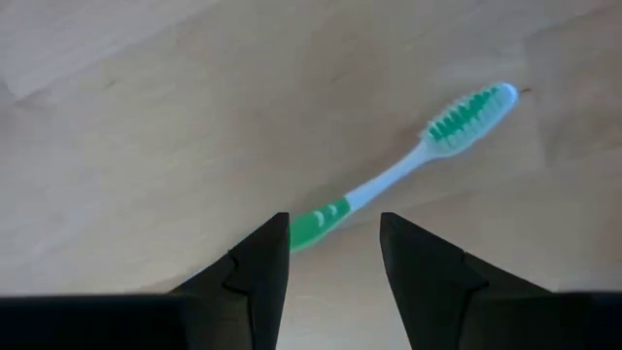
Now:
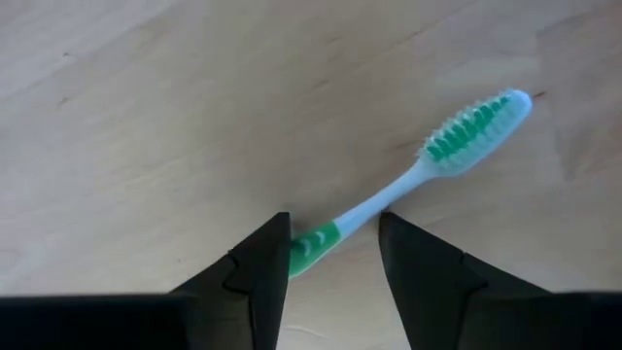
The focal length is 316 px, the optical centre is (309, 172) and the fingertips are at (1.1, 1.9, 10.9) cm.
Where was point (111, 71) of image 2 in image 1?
[154, 59]
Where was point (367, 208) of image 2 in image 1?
[376, 185]
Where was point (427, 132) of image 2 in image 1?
[429, 116]
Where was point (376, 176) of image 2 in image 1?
[384, 156]
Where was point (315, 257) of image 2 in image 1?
[326, 228]
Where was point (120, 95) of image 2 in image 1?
[162, 80]
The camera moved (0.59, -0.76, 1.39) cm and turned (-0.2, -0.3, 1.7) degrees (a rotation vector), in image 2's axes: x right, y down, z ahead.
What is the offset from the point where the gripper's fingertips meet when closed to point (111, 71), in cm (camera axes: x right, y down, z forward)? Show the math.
In image 1: (154, 59)
Lens distortion: small
Without the rotation = (154, 59) rotated by (0.2, 0.3, -1.7) degrees = (153, 63)
Parallax in x = 153 - 111 = 42 px
Pixels from centre = 153 - 309 = -156 px
Depth = (focal length * move right - pixels from centre * move ahead) / parallax = (316 * 0.59 - (-156) * 1.39) / 42 = (186.44 - (-216.84)) / 42 = 403.28 / 42 = 9.6 cm
Right of the camera = (x - centre x) * depth / focal length = (111 - 309) * 9.6 / 316 = -6.0 cm
Down from the camera = (y - centre y) * depth / focal length = (71 - 172) * 9.6 / 316 = -3.1 cm
From the fingertips = (right, down, depth) - fingertips = (-6.0, -3.1, 9.6) - (1.1, 1.9, 10.9) = (-7.1, -5.0, -1.3) cm
Would the fingertips close on that exact spot? no
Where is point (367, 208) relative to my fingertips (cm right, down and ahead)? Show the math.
In image 1: (376, 185)
Lens distortion: small
Without the rotation = (376, 185) rotated by (0.2, 0.3, -1.7) degrees = (378, 182)
Parallax in y = 182 - 208 = -26 px
Pixels from centre = 182 - 172 = 10 px
Depth = (focal length * move down - pixels from centre * move ahead) / parallax = (316 * (-0.76) - 10 * 1.39) / (-26) = (-240.16 - 13.9) / (-26) = -254.06 / (-26) = 9.8 cm
Right of the camera = (x - centre x) * depth / focal length = (367 - 309) * 9.8 / 316 = 1.8 cm
Down from the camera = (y - centre y) * depth / focal length = (208 - 172) * 9.8 / 316 = 1.1 cm
From the fingertips = (right, down, depth) - fingertips = (1.8, 1.1, 9.8) - (1.1, 1.9, 10.9) = (0.7, -0.8, -1.1) cm
Would the fingertips close on that exact spot? maybe
